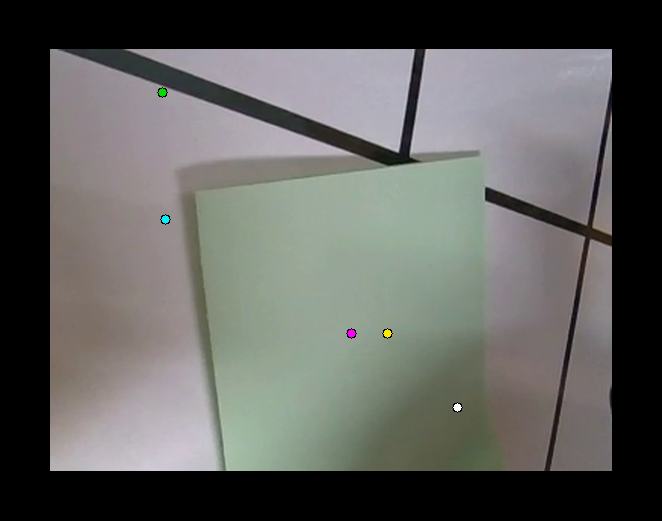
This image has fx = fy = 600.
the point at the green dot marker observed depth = 4.4 inches
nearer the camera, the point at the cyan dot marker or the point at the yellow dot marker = the point at the cyan dot marker
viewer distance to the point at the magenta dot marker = 5.8 inches
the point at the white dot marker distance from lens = 7.1 inches
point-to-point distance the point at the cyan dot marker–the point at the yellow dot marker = 2.7 inches
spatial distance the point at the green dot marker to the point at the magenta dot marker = 2.8 inches
